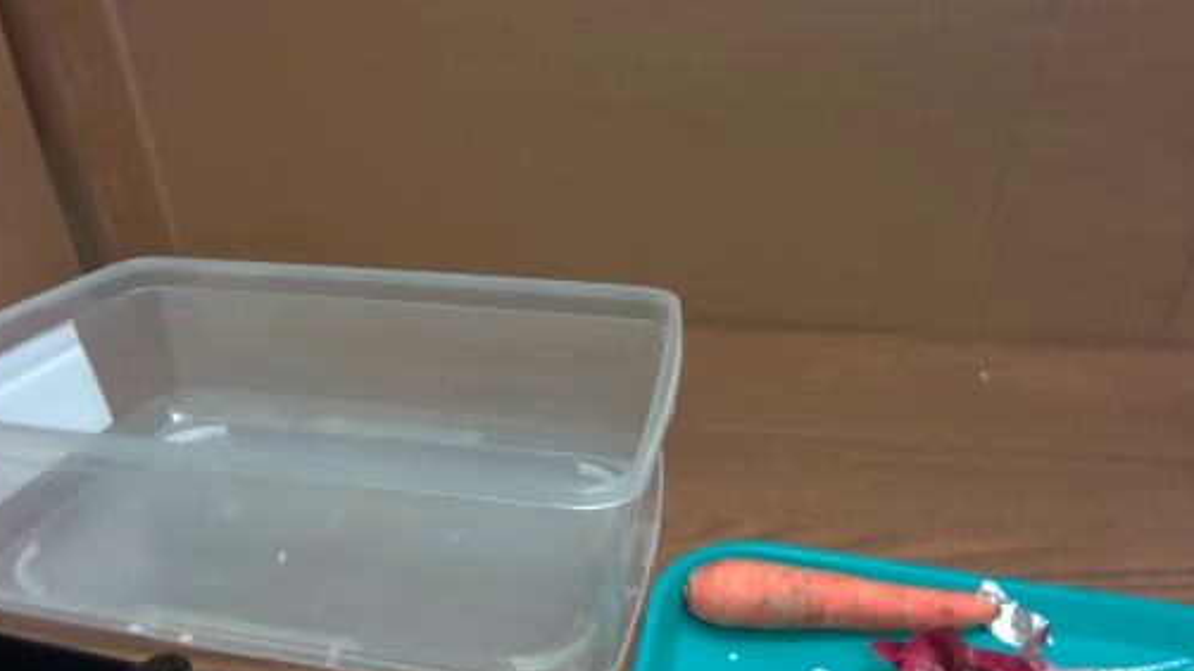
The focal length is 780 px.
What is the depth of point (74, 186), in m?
0.653
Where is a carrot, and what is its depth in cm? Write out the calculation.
Location: (836, 598)
Edges: (686, 590), (999, 608)
Span in pixels = sqrt((999 - 686)^2 + (608 - 590)^2) = 314 px
Real span ≈ 13.1 cm
Distance = focal length * real span / span in pixels = 780 * 13.1 / 314 = 32.5 cm
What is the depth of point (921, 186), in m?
0.544
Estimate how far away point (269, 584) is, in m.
0.334
